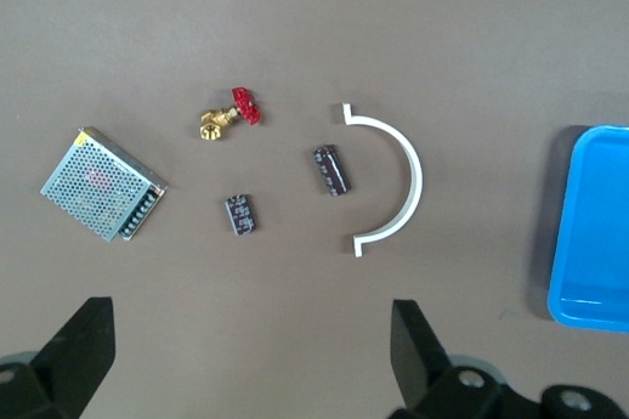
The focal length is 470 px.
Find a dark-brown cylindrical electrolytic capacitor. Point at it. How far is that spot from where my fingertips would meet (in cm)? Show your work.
Where the fingertips would meet: at (252, 325), depth ≈ 16.4 cm
Dark-brown cylindrical electrolytic capacitor: at (335, 179), depth ≈ 59.7 cm
Ahead = object depth - fingertip depth = 59.7 - 16.4 = 43.3 cm
Right of the fingertips ≈ 7.8 cm
Down from the fingertips ≈ -2.2 cm
Straight-line distance = sqrt(ahead^2 + right^2 + down^2) = sqrt(43.3^2 + 7.8^2 + (-2.2)^2) = 44.1 cm
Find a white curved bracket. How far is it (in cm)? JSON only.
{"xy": [352, 120], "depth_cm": 58.9}
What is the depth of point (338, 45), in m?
0.601
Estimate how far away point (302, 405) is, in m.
0.663
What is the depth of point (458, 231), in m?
0.625
